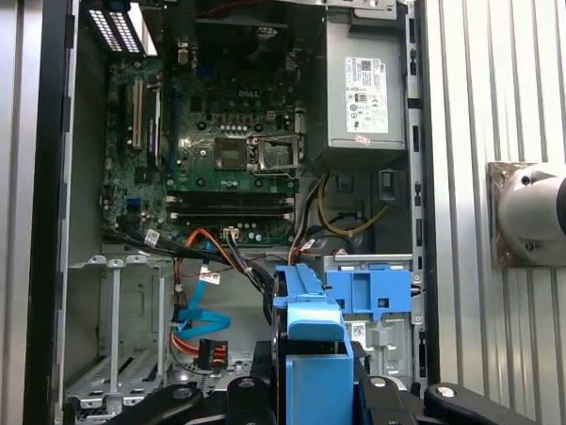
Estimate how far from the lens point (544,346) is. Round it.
approx. 55 cm
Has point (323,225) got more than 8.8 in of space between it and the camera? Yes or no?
yes
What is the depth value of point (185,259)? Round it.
approx. 43 cm
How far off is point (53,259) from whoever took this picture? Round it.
approx. 31 cm
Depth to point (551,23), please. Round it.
approx. 60 cm
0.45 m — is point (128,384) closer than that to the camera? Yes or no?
yes
